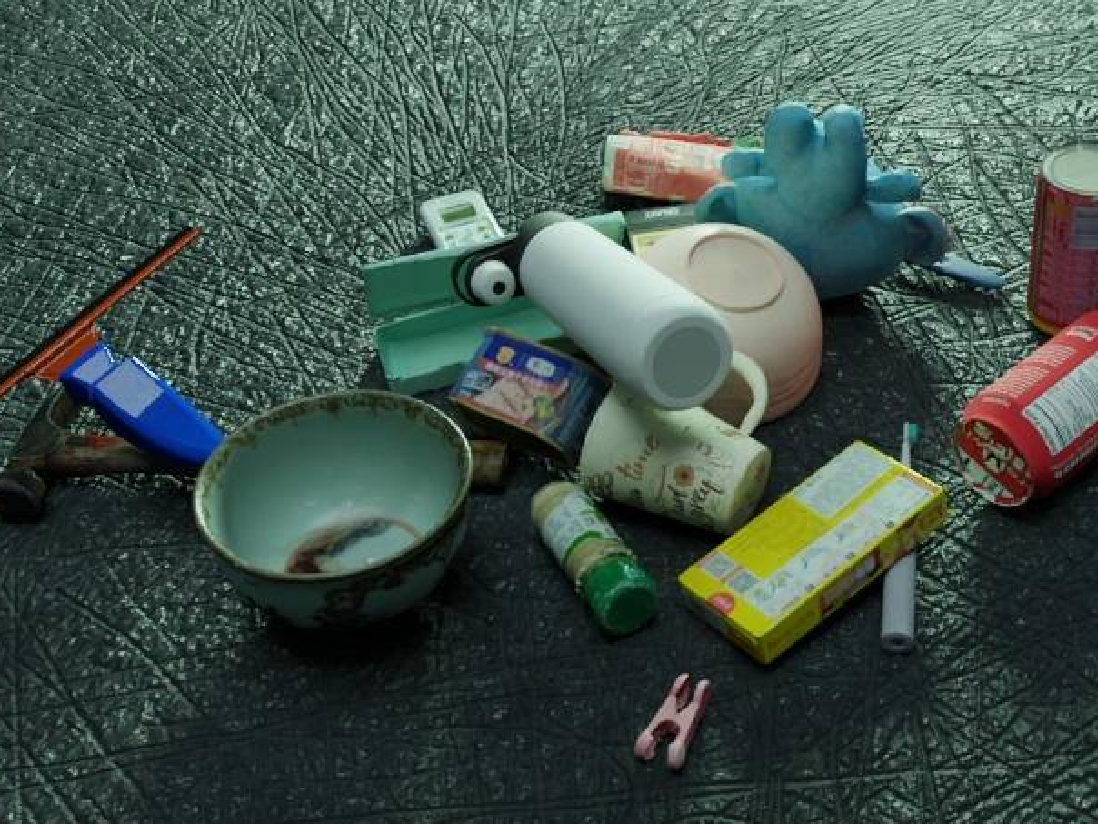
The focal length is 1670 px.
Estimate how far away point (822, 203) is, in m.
1.10
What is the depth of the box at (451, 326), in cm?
116.0
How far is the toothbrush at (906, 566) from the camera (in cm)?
101.4
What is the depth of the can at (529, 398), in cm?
108.6
